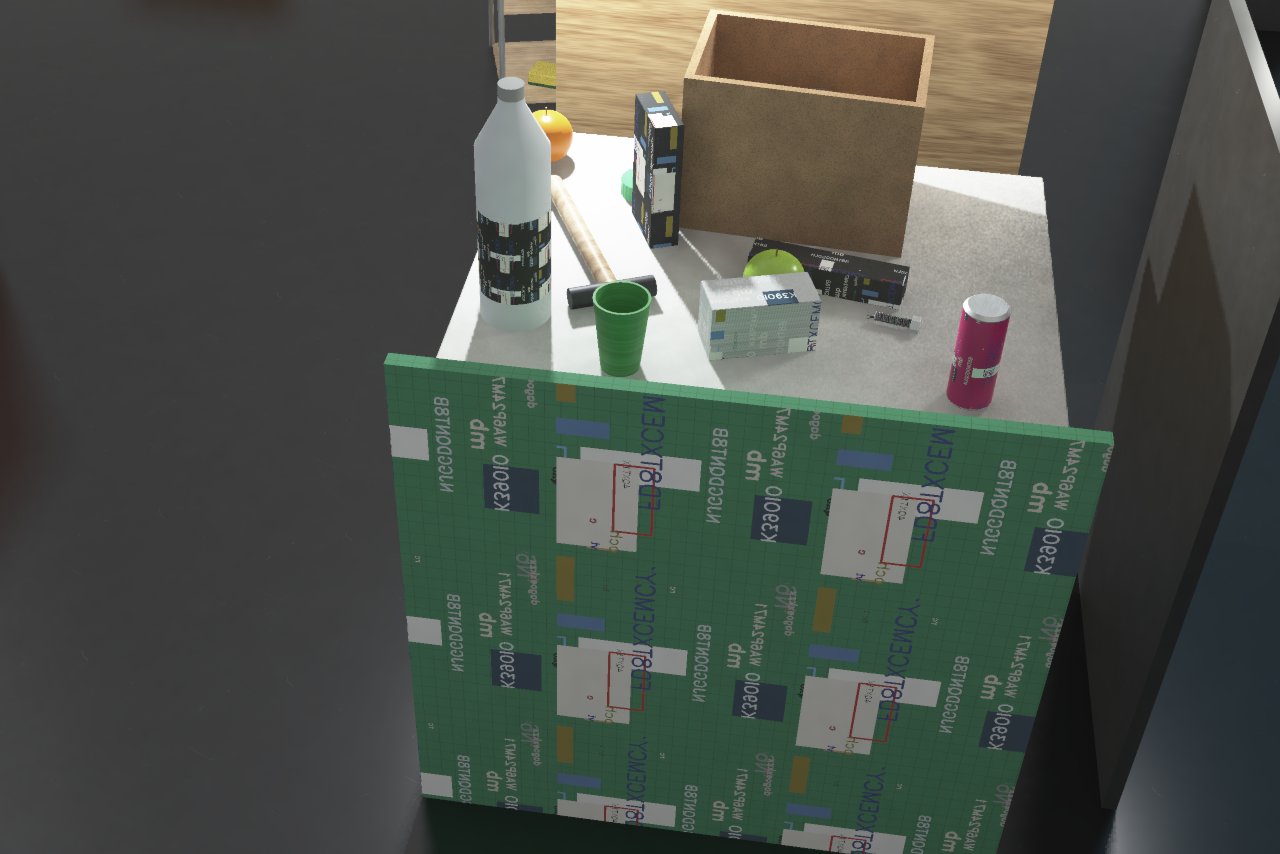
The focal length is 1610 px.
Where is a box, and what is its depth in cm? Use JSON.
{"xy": [657, 169], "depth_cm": 203.1}
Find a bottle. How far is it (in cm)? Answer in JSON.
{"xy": [513, 214], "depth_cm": 185.1}
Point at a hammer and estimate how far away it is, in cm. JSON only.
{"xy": [587, 250], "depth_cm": 205.7}
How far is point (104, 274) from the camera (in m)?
3.10
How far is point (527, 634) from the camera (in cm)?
194.9
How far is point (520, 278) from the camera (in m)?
1.91
